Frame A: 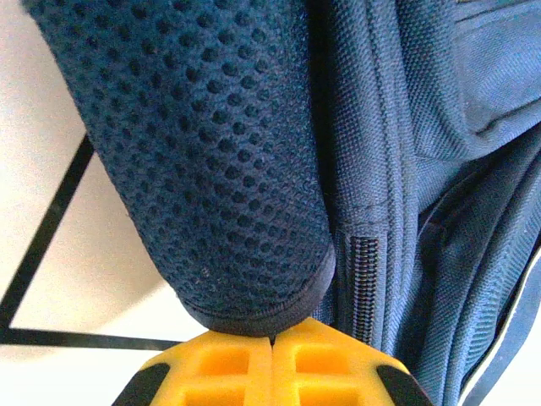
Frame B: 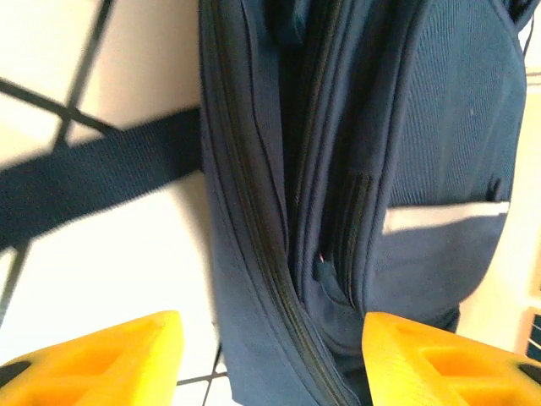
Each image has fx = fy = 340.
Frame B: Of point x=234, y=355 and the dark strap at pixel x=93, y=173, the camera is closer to the dark strap at pixel x=93, y=173.
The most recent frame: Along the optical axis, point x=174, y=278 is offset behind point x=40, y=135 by 0.045 m.
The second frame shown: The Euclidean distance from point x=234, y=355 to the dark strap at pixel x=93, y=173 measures 0.106 m.
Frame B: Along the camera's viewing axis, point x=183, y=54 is 0.130 m out.
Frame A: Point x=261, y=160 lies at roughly 0.060 m from the camera.
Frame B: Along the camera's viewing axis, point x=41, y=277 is 0.108 m out.
